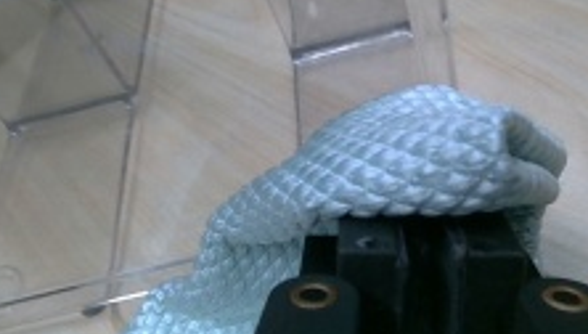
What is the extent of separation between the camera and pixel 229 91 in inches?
7.73

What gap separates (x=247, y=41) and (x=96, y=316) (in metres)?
0.106

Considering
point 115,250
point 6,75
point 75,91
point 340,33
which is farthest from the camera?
point 6,75

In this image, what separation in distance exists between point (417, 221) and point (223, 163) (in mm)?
99

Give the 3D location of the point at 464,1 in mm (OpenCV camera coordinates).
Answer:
(57, -55, 187)

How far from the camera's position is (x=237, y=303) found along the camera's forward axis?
0.110 metres

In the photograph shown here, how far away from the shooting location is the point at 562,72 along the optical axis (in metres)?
0.157

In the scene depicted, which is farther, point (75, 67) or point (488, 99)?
point (75, 67)

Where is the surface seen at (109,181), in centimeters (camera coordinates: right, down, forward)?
(-5.7, 0.5, 18.8)

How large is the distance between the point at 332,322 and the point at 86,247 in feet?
0.417

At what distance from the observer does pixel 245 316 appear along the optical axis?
0.111m

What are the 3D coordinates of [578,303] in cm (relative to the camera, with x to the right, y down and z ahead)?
(3.4, 1.6, 6.6)

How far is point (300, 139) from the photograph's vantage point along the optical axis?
0.174 m

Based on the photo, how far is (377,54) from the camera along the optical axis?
185 millimetres

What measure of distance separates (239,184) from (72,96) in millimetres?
89

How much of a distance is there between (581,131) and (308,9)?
0.107m

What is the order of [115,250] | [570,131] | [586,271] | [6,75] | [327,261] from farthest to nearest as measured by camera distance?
[6,75]
[115,250]
[570,131]
[586,271]
[327,261]

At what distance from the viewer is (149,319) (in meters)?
0.119

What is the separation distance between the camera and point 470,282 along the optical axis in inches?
2.81

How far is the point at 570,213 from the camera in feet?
0.434

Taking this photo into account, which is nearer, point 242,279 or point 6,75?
point 242,279

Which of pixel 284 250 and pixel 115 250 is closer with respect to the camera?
pixel 284 250

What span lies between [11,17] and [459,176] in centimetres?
25.5
